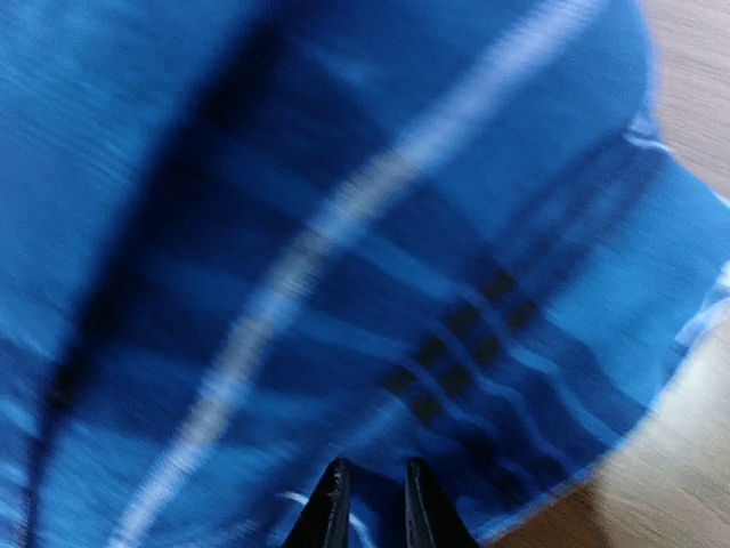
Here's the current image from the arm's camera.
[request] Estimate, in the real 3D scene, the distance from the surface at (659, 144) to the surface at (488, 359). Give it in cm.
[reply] 7.4
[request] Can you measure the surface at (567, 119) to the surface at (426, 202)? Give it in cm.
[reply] 4.5
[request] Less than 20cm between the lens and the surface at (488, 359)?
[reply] yep
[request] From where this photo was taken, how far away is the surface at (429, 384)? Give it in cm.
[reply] 9.8
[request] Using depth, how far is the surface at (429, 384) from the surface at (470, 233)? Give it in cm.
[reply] 4.0
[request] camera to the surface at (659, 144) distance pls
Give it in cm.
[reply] 7.9
